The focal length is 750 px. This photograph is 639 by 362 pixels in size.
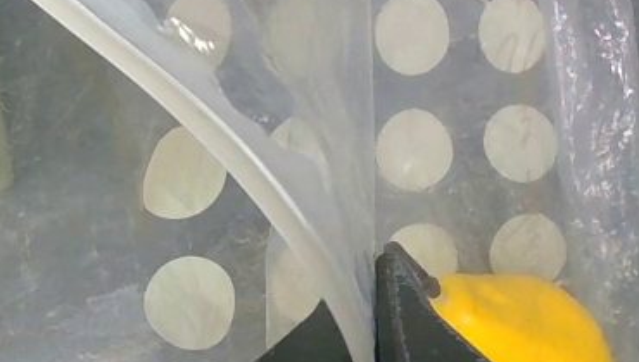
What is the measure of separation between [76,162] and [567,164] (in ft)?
0.664

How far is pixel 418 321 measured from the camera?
0.340 ft

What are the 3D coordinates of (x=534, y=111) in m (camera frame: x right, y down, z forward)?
(0.060, -0.019, 0.203)

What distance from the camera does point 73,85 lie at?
0.323 metres

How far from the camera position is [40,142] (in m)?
0.319

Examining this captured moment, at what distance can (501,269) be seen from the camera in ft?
0.613

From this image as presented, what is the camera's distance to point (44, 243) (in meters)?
0.306

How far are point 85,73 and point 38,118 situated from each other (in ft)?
0.088

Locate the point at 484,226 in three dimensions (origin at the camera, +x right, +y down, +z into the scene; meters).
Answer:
(0.043, 0.012, 0.189)

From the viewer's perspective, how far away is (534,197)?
196 millimetres

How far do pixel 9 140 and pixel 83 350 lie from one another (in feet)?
0.308

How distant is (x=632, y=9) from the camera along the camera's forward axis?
31.7 cm

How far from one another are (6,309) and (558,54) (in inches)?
8.94

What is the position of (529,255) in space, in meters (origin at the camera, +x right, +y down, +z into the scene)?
(0.055, 0.020, 0.191)

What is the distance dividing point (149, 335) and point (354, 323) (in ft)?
0.670

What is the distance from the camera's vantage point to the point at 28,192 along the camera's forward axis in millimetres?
313

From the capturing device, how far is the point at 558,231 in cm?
19.6
